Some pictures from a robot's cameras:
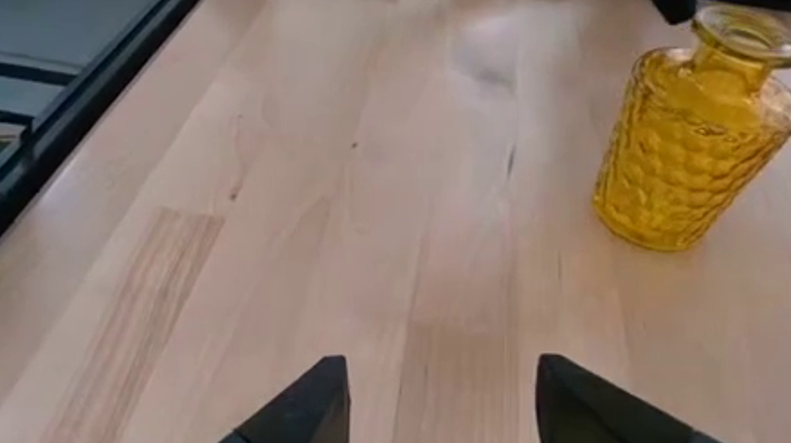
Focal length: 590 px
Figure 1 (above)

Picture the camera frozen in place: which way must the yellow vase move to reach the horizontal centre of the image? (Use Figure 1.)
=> left
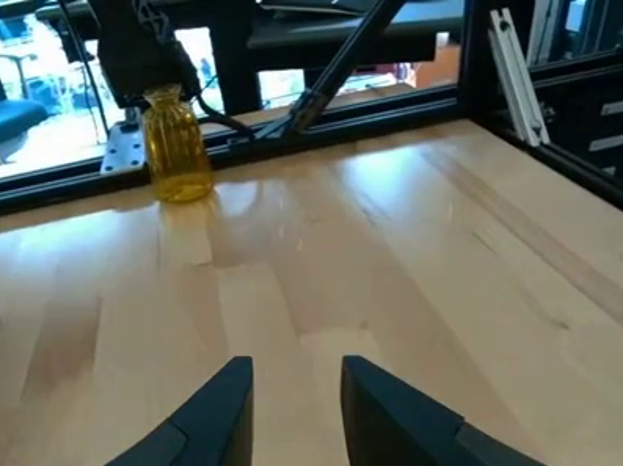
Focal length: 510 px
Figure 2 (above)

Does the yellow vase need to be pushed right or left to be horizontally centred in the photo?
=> right
